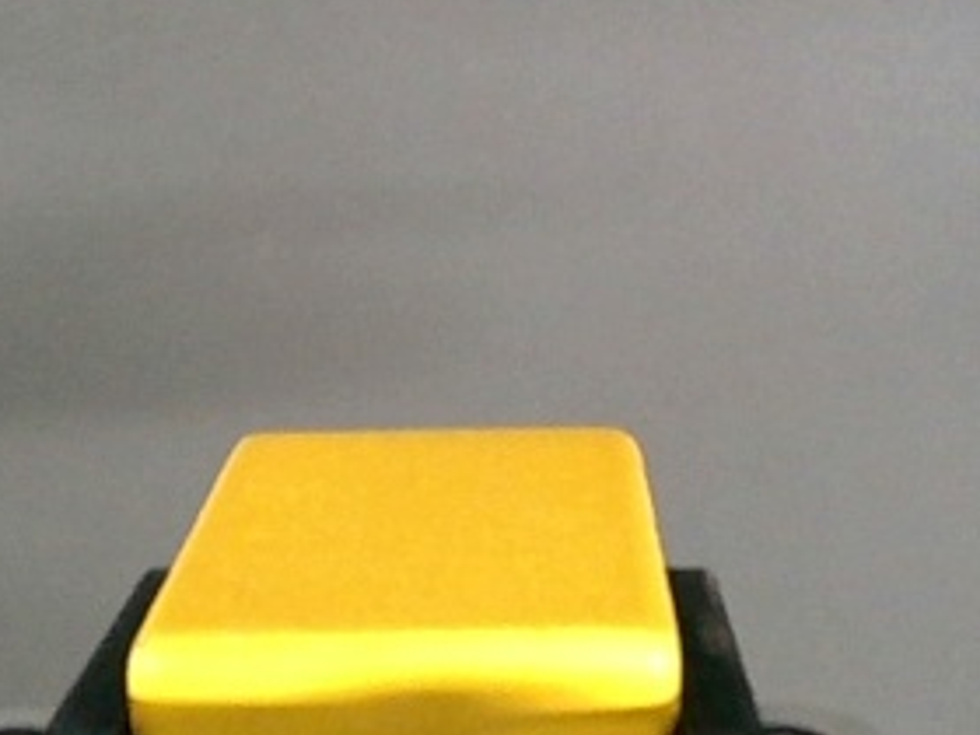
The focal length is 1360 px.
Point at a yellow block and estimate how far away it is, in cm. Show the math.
Pixel: (404, 663)
Edge pixels: (134, 722), (673, 722)
Span in pixels = 673 - 134 = 539 px
Actual span: about 4.7 cm
Distance from the camera = focal length * actual span / span in pixels = 1360 * 4.7 / 539 = 11.9 cm
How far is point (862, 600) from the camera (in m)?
0.46
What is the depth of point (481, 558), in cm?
13.4
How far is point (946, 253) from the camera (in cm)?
42.0
